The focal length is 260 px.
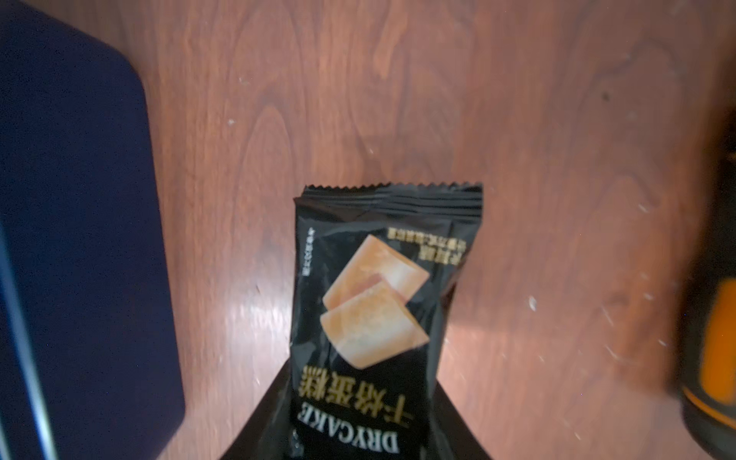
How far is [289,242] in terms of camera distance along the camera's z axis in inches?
4.56

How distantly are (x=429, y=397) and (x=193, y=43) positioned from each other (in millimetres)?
143

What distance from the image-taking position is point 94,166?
0.089 metres

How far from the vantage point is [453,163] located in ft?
0.353

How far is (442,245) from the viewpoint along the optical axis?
2.53 inches

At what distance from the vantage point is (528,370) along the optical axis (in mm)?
122

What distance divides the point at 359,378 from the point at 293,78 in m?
0.103

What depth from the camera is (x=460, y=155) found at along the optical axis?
0.107 metres

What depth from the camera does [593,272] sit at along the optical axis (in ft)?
0.372

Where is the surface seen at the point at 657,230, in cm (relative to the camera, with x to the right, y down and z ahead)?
(12.7, 0.1, 10.9)

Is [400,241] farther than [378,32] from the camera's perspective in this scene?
No

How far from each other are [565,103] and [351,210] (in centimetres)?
9.9

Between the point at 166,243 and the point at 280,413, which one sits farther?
the point at 166,243

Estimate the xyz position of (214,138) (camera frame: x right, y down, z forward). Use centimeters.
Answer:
(-6.1, -3.5, 11.0)

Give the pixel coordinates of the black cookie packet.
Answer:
(382, 318)

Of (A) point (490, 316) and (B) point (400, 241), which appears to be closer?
(B) point (400, 241)

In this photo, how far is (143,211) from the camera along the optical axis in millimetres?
108

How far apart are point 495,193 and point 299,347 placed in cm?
9.5
